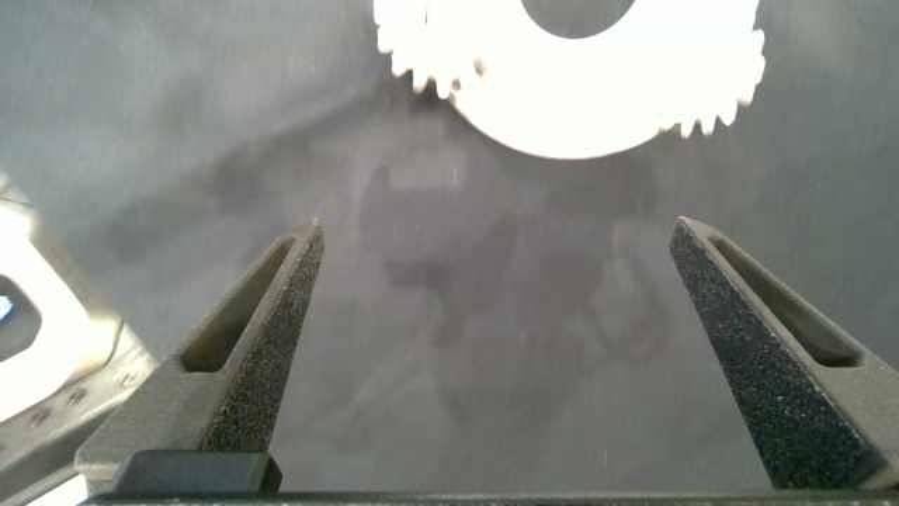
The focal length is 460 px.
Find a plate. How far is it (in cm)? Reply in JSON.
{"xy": [562, 120], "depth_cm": 19.5}
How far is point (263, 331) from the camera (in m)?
0.085
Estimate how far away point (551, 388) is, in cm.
25.5
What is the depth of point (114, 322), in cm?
31.9
